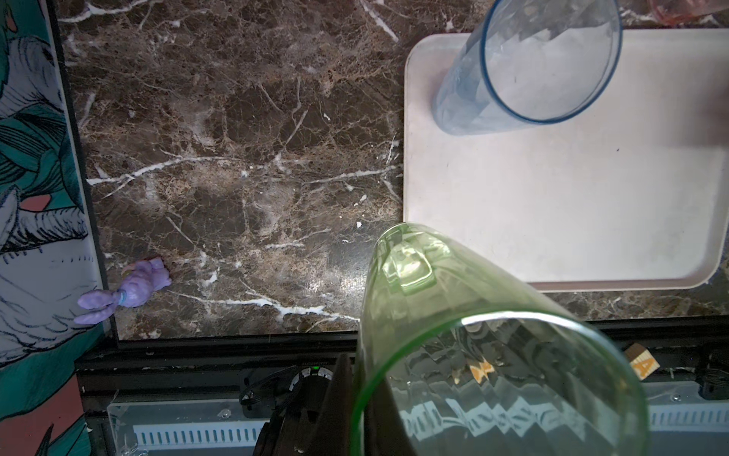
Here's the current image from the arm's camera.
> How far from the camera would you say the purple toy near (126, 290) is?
roughly 263 millimetres
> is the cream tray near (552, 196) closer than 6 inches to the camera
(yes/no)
no
